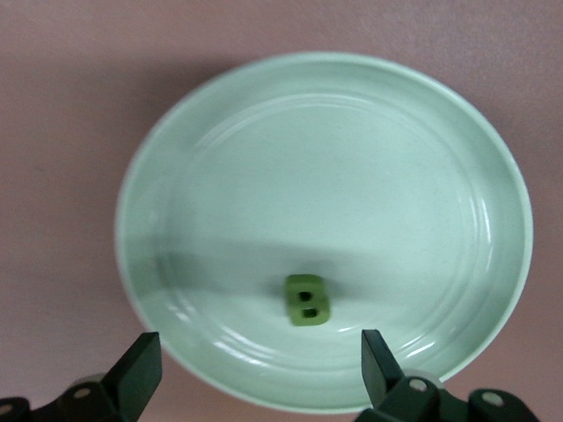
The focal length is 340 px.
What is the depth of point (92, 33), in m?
0.159
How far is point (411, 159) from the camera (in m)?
0.164
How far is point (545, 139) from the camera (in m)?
0.159
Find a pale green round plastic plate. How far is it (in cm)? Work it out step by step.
Location: (369, 158)
Edge pixels: (130, 300), (515, 162)
Apparent size = sqrt((515 - 130)**2 + (300 - 162)**2) = 409 px
Real size ~ 19.3 cm
Distance from the camera = focal length * real size / apparent size = 340 * 19.3 / 409 = 16.0 cm
